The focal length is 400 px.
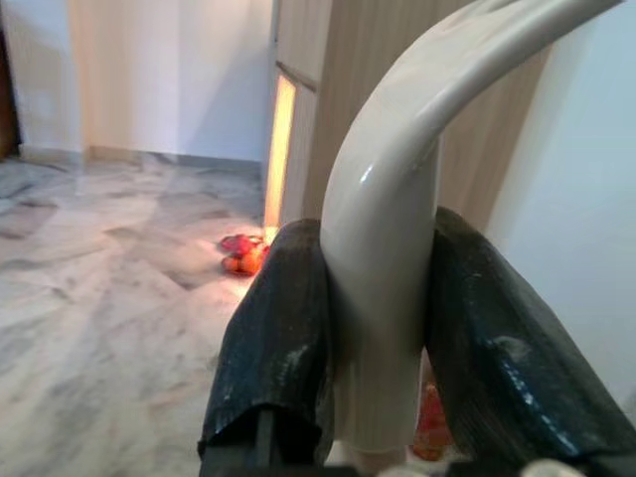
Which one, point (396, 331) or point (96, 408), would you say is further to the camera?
point (96, 408)

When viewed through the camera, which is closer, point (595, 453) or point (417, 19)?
point (595, 453)

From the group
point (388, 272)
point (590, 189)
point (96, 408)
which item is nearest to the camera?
point (388, 272)

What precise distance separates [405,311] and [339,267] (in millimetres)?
15

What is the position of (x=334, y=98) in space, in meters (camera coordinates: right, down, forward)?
(0.032, -0.283, 0.860)

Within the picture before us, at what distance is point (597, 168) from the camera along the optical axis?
30.80 inches

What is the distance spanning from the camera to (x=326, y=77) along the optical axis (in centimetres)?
84.1

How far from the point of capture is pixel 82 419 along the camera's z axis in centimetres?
100.6

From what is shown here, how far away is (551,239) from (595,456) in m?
0.884

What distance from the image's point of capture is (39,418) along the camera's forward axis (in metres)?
0.989

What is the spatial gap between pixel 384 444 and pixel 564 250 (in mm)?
873

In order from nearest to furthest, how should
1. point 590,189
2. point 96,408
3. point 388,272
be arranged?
point 388,272 → point 590,189 → point 96,408

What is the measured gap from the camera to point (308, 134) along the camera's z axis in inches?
36.16

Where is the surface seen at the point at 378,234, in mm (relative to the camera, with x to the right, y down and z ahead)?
(10, 0, 66)

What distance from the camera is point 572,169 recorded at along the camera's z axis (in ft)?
2.693

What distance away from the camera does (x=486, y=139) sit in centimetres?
92.8

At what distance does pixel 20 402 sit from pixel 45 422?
10.4 cm

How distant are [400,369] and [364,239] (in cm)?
3.2

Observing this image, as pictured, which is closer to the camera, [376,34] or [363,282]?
[363,282]

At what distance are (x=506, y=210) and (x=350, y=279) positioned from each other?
3.316 feet

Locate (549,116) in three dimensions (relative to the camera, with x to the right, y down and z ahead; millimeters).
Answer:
(498, -248, 873)

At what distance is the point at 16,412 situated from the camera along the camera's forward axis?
997 mm

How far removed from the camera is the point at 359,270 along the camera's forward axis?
6.9cm
